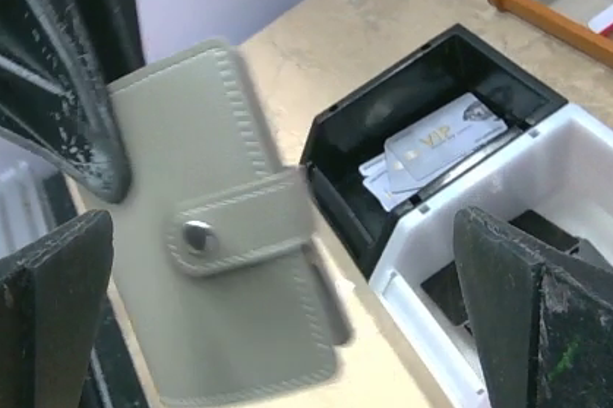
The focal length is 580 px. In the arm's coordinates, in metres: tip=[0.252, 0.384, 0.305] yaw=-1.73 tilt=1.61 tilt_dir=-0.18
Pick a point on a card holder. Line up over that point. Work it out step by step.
Card holder: at (233, 307)
Where the gripper would land: (305, 253)
Offset right in the image ≈ -0.027 m
Offset up in the image ≈ -0.006 m
Image right, in the arm's axes = (cos(yaw), sin(yaw)) = (cos(-1.73), sin(-1.73)) = (-0.159, -0.987)
Image up, in the arm's axes = (-sin(yaw), cos(yaw)) = (0.987, -0.159)
Move = offset right * image right + offset up * image up = -0.027 * (-0.159, -0.987) + (-0.006) * (0.987, -0.159) = (-0.002, 0.028) m
New position = tip + move = (0.252, 0.384) + (-0.002, 0.028) = (0.250, 0.412) m
Distance to move = sqrt((-0.002)^2 + 0.028^2) = 0.028 m
Lined up already (within 0.02 m)? 0.028 >= 0.02, so no
